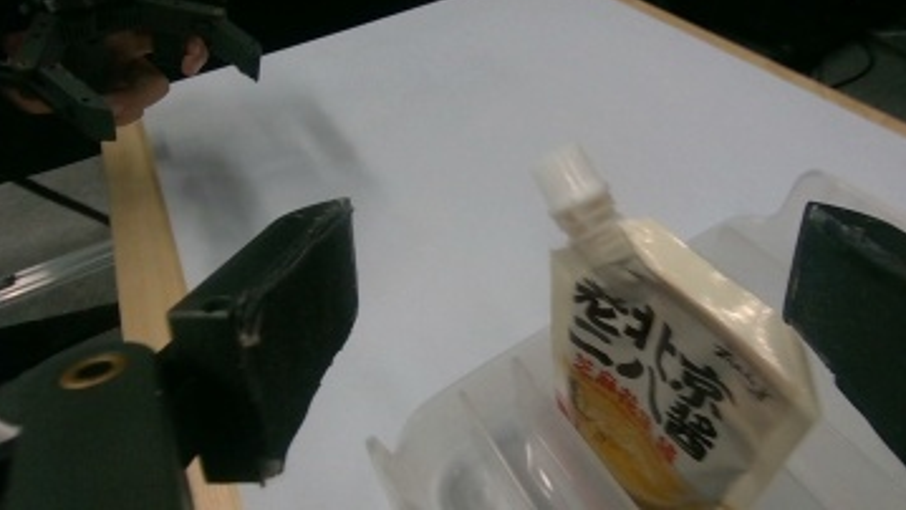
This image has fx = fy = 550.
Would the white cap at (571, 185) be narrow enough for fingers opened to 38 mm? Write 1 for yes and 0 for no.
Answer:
1
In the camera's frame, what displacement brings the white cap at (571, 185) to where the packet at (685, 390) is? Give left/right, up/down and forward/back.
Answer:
right by 33 mm / down by 59 mm / forward by 0 mm
